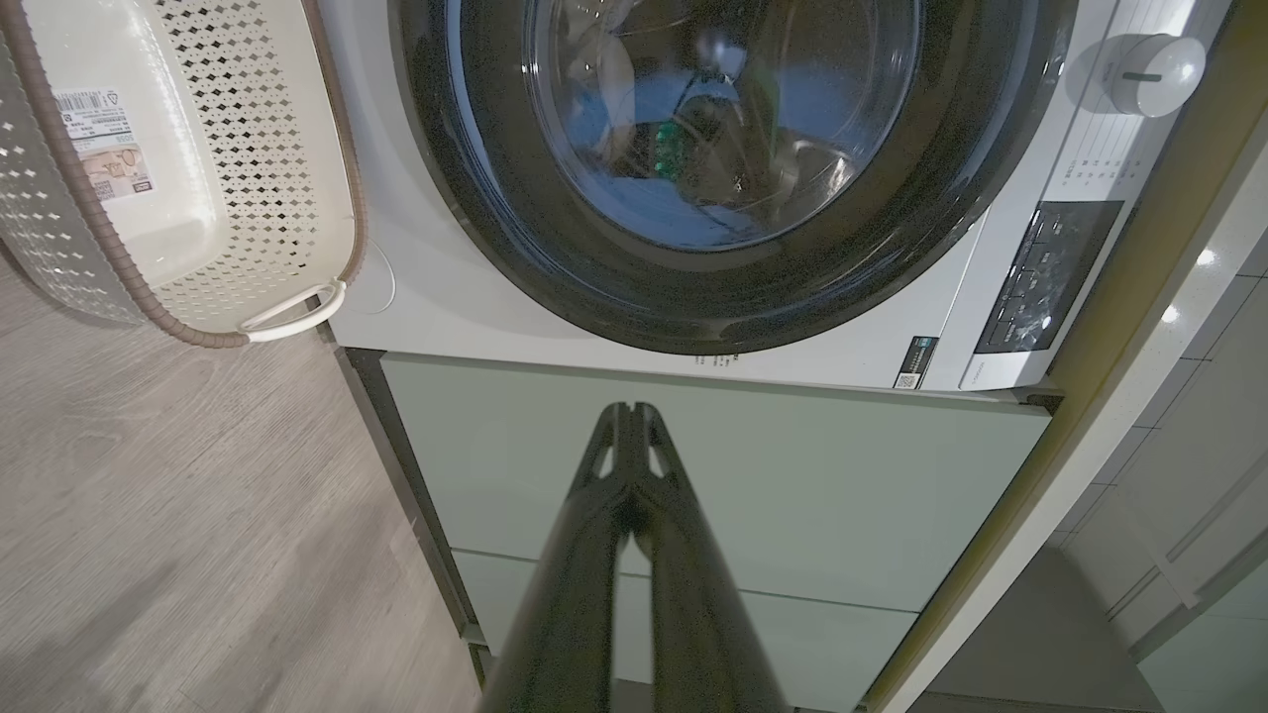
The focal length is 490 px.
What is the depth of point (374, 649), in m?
0.79
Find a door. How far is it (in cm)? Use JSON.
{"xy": [594, 296], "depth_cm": 46.3}
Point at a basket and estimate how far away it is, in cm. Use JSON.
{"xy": [248, 149], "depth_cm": 44.9}
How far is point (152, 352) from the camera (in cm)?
42.2
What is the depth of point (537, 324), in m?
0.54
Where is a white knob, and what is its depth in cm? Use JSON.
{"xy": [1155, 73], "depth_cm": 32.2}
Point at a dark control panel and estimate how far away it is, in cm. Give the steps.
Location: (1050, 277)
Endpoints: (1013, 352), (1081, 202)
Apparent span = √((1081 − 1013)² + (352 − 202)²) = 165 px
Real span ≈ 14.4 cm
Depth = focal length × real span ÷ apparent span = 490 × 14.4 ÷ 165 = 42.8 cm
